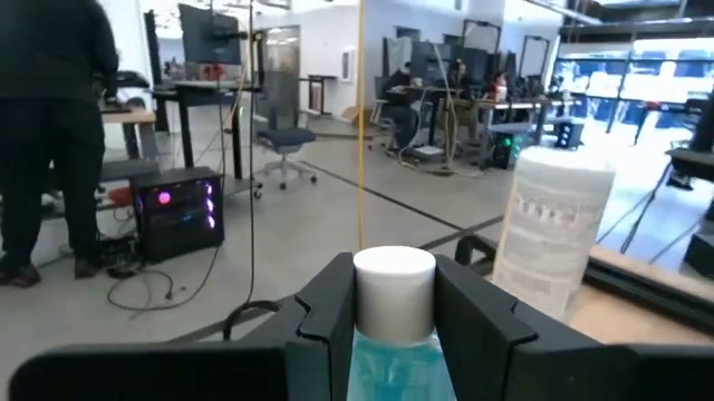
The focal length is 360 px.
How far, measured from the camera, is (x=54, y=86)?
1601 millimetres

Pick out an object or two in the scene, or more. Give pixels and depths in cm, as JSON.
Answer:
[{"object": "small teal-blue tube", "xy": [393, 333], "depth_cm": 9.0}]

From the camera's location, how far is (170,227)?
2124 mm

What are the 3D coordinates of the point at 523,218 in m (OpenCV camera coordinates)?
(0.195, 0.018, 0.430)

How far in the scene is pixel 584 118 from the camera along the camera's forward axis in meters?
5.088

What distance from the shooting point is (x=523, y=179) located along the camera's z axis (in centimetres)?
42.6

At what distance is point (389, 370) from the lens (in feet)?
0.305

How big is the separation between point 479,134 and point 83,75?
3950mm

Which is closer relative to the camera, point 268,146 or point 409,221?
point 409,221

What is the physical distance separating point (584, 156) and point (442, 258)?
40.9 cm

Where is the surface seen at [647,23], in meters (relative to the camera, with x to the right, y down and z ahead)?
(3.796, -2.380, 4.724)

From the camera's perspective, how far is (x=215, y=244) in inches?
92.25

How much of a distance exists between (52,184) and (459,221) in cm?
265.4

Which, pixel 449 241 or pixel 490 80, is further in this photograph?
pixel 490 80

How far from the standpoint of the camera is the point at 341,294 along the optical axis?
7.8cm

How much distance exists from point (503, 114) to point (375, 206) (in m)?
2.575

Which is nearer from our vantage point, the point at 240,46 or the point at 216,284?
the point at 216,284

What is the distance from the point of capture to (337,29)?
18.962 ft
